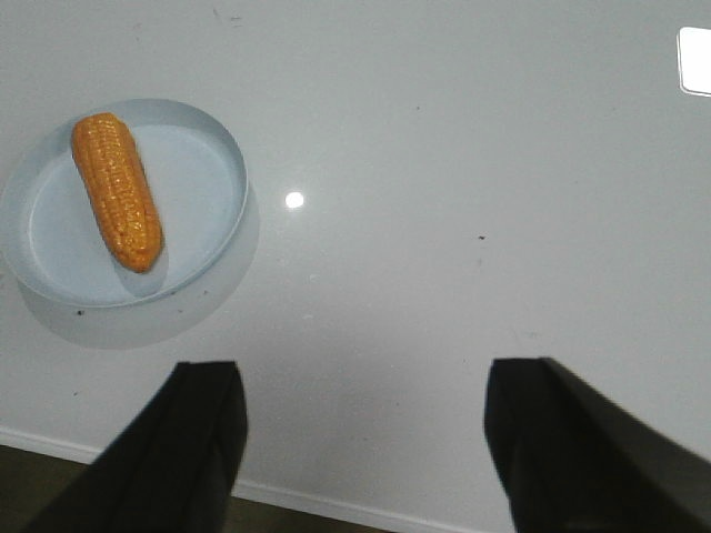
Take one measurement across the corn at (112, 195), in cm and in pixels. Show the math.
Actual size: about 3.9 cm
Edges: (92, 202), (146, 184)
Apparent size = sqrt((146 - 92)^2 + (202 - 184)^2) = 57 px
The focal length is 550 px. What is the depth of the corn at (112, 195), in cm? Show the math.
Distance = focal length * actual size / apparent size = 550 * 3.9 / 57 = 37.6 cm
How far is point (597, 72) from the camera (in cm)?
47.7
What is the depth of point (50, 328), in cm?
38.9
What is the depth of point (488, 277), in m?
0.396
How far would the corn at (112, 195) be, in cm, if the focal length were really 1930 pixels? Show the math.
Distance = focal length * actual size / apparent size = 1930 * 3.9 / 57 = 132.1 cm
